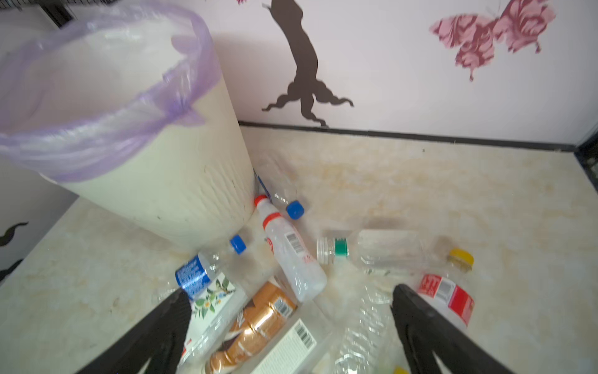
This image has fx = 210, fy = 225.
Prompt: How far does the camera sit from the lilac bag?
A: 690 mm
B: 341 mm
Response: B

Prompt: I'm wondering whether the bottle at (x=306, y=275) is less wide than 30 mm.
A: No
B: Yes
Response: A

Prompt: From the image, estimate how long the bottle at (x=306, y=275) really is.
A: 200 mm
B: 43 mm
C: 72 mm
D: 120 mm
Response: A

